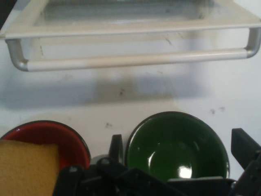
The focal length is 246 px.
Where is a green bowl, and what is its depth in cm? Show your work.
Location: (177, 144)
Endpoints: (126, 149), (221, 142)
Span in pixels = √((221 − 126)² + (149 − 142)²) = 95 px
True span ≈ 15.3 cm
Depth = focal length × true span / span in pixels = 246 × 15.3 / 95 = 39.6 cm
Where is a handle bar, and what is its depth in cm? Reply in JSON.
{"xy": [131, 60], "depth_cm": 36.7}
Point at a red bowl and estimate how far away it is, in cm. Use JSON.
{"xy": [60, 136], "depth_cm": 39.0}
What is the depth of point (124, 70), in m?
0.504
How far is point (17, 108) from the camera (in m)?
0.460
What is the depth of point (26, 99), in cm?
46.9
